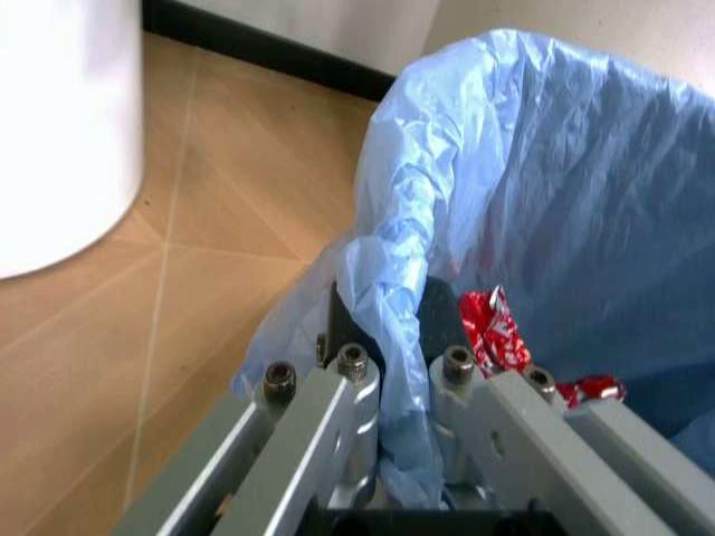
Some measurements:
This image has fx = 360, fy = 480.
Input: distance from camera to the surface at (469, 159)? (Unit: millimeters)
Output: 148 mm
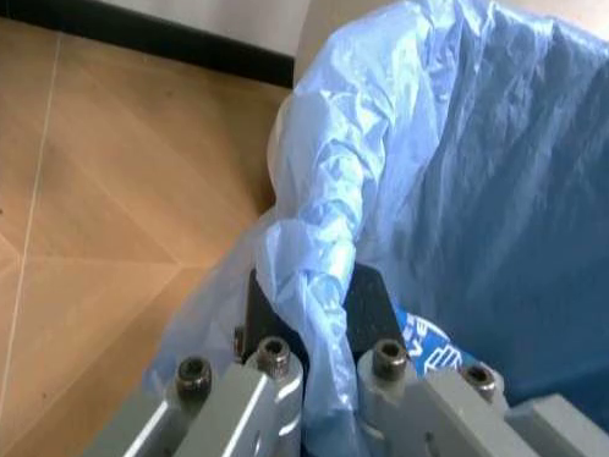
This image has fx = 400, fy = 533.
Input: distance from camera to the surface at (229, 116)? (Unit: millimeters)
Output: 815 mm
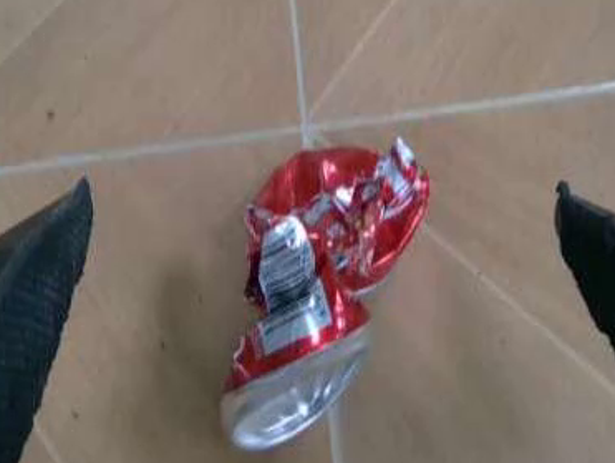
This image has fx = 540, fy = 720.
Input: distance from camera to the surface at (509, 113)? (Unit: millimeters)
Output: 251 mm
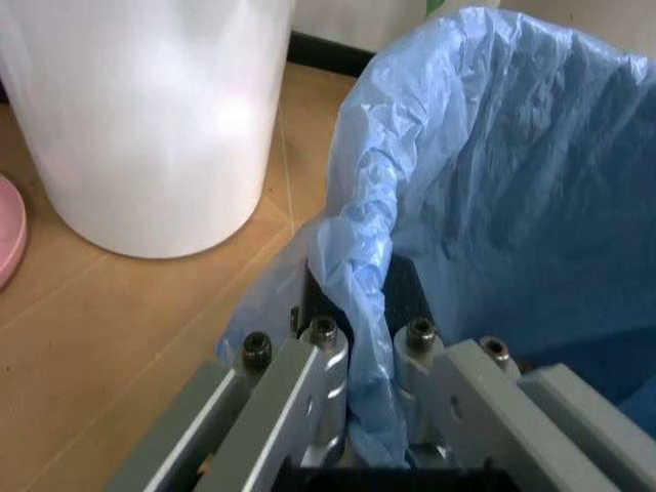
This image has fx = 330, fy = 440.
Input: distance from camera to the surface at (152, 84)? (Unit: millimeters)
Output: 324 mm
